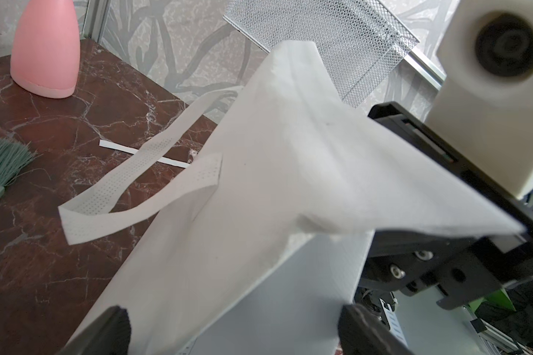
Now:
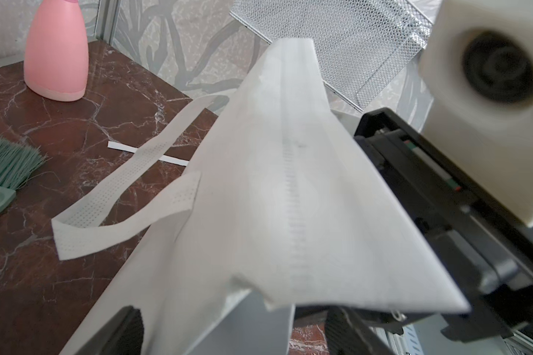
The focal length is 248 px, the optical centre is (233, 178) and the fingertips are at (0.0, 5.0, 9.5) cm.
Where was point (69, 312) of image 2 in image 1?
[64, 312]
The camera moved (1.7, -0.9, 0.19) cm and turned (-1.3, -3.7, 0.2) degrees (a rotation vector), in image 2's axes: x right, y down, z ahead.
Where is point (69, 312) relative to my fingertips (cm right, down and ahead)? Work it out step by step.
In image 1: (64, 312)
Lens distortion: small
Without the rotation = (64, 312) rotated by (1.3, 3.7, -0.2) degrees = (89, 300)
Shift in x = 89 − 69 = 20 px
Pixels from centre = 89 − 233 = -144 px
Depth = (focal length × move right − pixels from centre × move ahead) ÷ shift = (248 × 1.7 − (-144) × 0.19) ÷ 20 = (421.6 − (-27.36)) ÷ 20 = 448.96 ÷ 20 = 22.4 cm
Right of the camera ≈ -14.9 cm
Down from the camera ≈ 11.4 cm
From the fingertips = (right, down, depth) − fingertips = (-14.9, 11.4, 22.4) − (0.0, 5.0, 9.5) = (-14.9, 6.4, 12.9) cm
Between the fingers? no
